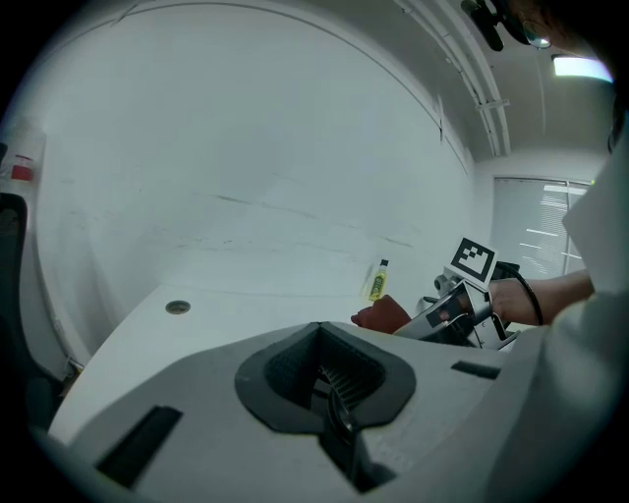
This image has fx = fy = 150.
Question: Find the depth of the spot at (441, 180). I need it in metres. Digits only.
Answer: 0.879

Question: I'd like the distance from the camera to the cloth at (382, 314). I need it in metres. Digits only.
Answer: 0.212

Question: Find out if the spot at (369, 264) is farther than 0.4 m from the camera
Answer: yes

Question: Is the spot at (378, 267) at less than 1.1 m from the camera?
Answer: yes

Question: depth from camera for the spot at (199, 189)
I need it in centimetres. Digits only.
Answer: 36.2

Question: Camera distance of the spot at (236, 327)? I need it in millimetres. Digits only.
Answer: 316

